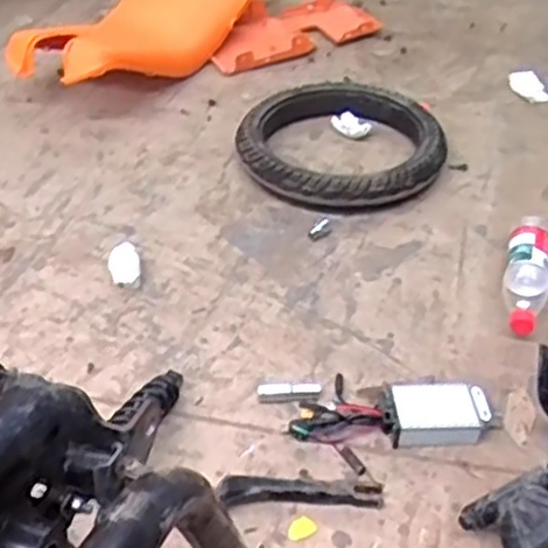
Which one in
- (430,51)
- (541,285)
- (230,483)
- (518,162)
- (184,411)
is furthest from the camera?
(430,51)

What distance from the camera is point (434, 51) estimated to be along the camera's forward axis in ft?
4.807

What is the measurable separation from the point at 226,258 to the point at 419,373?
335 millimetres

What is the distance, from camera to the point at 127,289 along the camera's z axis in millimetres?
1122

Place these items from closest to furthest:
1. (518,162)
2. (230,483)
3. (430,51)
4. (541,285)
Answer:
(230,483) → (541,285) → (518,162) → (430,51)

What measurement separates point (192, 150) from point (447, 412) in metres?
0.650

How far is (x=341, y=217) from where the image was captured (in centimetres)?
120.6

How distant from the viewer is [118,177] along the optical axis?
1.292m

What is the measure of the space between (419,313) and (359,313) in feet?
0.272

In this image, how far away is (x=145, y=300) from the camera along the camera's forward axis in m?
1.115

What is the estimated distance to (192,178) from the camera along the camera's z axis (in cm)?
128.0

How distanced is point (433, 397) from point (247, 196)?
47.6 centimetres

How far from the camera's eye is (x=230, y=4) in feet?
4.985

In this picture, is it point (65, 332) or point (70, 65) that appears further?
point (70, 65)

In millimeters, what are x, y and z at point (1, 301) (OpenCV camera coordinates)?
(-387, 39, 1090)

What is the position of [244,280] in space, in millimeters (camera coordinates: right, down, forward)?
(-44, 9, 1131)

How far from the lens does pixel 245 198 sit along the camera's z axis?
1.260m

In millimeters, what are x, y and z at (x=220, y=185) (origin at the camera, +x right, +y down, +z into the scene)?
(-88, -147, 1272)

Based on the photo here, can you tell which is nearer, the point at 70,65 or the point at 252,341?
the point at 252,341

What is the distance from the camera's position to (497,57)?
1.508 meters

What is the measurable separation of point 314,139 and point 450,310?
42.0cm

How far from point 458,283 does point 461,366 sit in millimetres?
144
